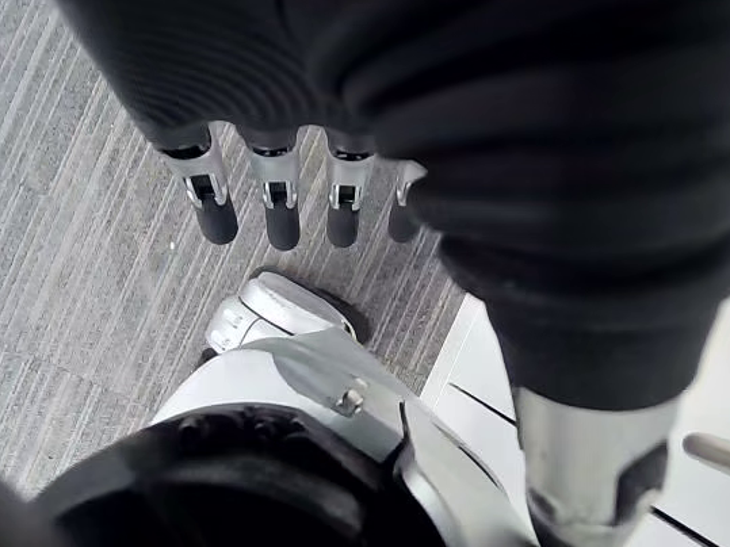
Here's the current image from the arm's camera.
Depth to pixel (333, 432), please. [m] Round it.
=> The camera is 0.08 m from pixel (333, 432).
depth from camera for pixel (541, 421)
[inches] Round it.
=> I'd say 3 in.
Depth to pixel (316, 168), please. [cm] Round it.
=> 63 cm.
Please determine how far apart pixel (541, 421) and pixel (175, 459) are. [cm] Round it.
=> 6 cm
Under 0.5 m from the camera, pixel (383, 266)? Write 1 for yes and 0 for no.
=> 0
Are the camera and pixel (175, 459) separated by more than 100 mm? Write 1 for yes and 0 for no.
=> 0
